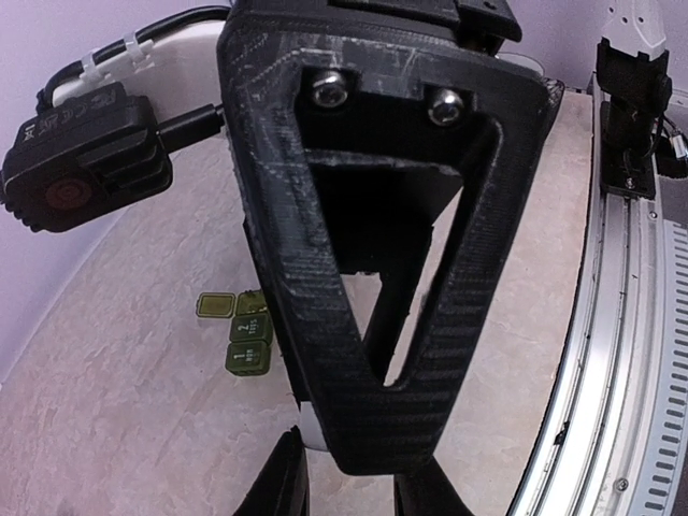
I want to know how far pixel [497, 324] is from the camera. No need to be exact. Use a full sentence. Pixel [497, 324] lies at roughly 31 cm from the camera.
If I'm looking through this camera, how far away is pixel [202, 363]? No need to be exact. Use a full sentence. Seen from the camera, pixel [202, 363] lies at a depth of 37 cm.
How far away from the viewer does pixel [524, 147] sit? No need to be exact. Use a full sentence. The depth of pixel [524, 147] is 6 cm.
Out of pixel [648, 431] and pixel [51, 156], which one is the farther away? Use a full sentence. Between pixel [648, 431] and pixel [51, 156], the more distant from the lens is pixel [648, 431].
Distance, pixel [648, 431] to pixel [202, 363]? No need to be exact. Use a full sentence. The 3D distance between pixel [648, 431] and pixel [202, 363] comes to 42 cm.
